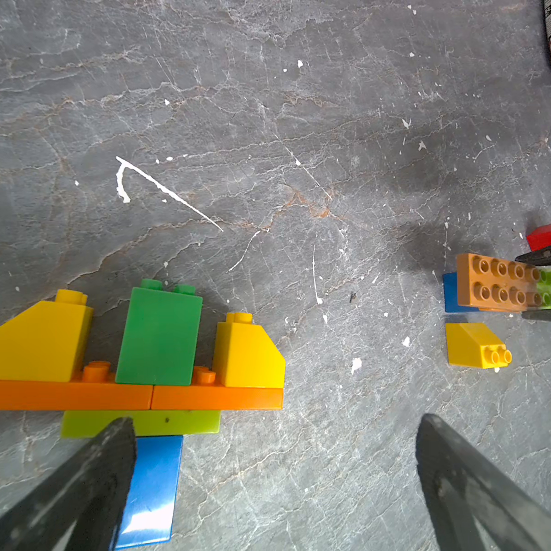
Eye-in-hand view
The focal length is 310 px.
How far in front of the end effector tip, along its axis, is the green brick at (158,347)?
1) 4.3 centimetres
2) 7.4 centimetres
3) 12.7 centimetres
4) 21.9 centimetres
1
What's the lateral misalignment of the green brick at (158,347) relative to the jaws?
1) 5.1 centimetres to the right
2) 5.1 centimetres to the left
2
Tell me how to nudge the arm so it's aiming right at the yellow brick at (36,347).
1) 9.1 centimetres to the left, then 0.8 centimetres up
2) 9.1 centimetres to the right, then 0.8 centimetres up
1
